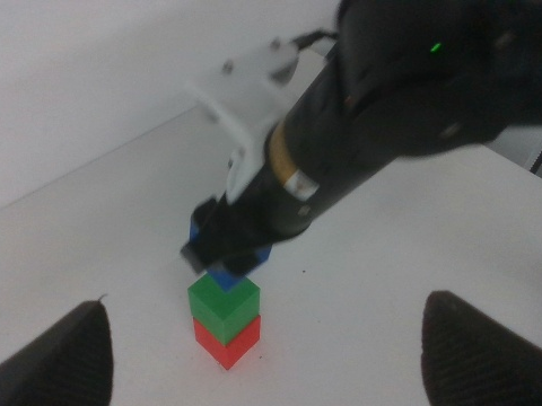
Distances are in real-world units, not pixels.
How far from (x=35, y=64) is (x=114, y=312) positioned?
31.3 cm

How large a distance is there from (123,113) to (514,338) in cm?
72.7

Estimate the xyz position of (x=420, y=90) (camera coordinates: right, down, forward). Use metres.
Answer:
(0.058, -0.043, 0.201)

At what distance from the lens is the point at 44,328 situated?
568 millimetres

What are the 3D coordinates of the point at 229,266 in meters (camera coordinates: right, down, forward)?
(-0.034, 0.053, 0.426)

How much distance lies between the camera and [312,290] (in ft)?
2.02

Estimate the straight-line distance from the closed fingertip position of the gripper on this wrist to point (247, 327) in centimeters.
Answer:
40.9

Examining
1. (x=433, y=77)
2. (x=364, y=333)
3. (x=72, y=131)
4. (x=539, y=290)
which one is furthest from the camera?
(x=72, y=131)

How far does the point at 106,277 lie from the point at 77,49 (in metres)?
0.29

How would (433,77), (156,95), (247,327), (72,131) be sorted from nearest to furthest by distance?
(433,77) < (247,327) < (72,131) < (156,95)

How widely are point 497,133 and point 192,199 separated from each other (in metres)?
0.53

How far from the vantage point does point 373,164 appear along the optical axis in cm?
24.6

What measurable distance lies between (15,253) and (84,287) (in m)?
0.11

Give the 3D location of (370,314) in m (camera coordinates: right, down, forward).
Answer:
(0.115, 0.128, 0.596)

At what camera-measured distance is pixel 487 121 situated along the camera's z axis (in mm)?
214

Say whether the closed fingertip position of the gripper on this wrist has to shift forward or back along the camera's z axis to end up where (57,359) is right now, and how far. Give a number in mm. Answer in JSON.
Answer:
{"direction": "back", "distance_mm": 31}

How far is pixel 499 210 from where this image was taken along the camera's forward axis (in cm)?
70.9

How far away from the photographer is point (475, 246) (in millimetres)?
667

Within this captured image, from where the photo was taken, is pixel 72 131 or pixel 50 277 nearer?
pixel 50 277

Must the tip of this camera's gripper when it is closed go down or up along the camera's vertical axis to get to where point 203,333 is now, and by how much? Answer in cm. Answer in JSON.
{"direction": "down", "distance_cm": 10.4}

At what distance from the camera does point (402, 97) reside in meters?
0.20

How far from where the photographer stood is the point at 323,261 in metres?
0.64

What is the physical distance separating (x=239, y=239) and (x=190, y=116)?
20.63 inches

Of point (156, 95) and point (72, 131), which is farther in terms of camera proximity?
point (156, 95)

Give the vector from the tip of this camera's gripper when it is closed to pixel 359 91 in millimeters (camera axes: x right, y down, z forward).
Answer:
(37, -76, 90)

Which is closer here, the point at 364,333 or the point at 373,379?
the point at 373,379

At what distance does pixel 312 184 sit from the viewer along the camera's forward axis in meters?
0.27
